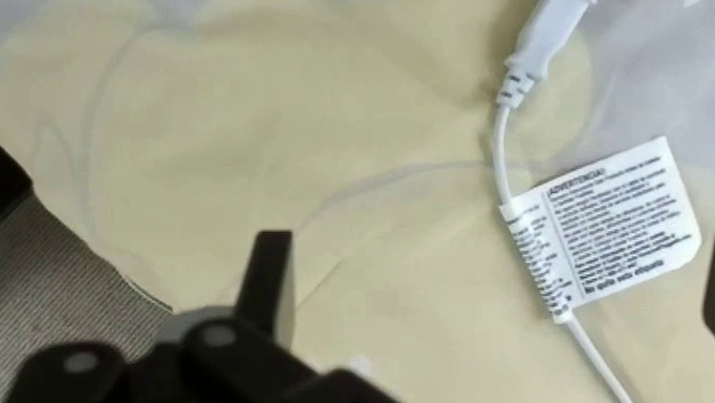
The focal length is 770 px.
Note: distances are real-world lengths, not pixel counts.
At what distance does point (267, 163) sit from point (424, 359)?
103mm

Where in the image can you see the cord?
[500, 154]

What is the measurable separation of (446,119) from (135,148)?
0.129m

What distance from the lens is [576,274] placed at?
31.2cm

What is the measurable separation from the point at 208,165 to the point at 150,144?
0.026 m

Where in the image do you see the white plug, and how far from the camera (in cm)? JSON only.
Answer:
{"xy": [550, 25], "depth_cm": 29.0}

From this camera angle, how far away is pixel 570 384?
317mm

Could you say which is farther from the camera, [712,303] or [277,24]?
[277,24]

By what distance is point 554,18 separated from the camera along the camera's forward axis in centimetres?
29.0

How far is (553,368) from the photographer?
316 millimetres

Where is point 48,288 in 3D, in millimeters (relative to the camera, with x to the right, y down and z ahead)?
(-430, 120, 1073)

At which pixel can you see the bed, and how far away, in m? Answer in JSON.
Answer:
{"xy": [264, 86], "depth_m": 0.313}

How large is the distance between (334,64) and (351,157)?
0.126 ft

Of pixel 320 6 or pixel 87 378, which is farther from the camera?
pixel 320 6

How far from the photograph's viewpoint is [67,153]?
1.076ft

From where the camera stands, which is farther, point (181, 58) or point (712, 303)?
point (181, 58)

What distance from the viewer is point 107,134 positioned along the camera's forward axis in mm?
321

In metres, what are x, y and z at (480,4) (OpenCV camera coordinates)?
(0.049, -0.079, 0.305)

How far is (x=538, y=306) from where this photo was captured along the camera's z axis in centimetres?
31.3

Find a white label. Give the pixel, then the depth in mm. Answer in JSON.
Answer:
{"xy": [615, 223], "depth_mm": 309}

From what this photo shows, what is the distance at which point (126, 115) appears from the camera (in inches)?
12.55
